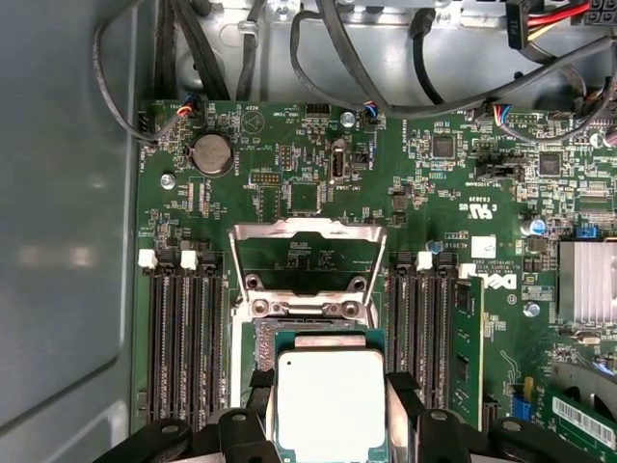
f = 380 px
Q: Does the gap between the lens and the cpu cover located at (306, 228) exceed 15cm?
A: yes
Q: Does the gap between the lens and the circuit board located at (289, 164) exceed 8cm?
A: yes
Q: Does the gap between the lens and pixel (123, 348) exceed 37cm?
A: no
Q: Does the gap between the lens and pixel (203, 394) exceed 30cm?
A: no
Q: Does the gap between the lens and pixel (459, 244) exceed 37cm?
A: no
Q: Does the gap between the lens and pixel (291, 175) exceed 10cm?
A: yes
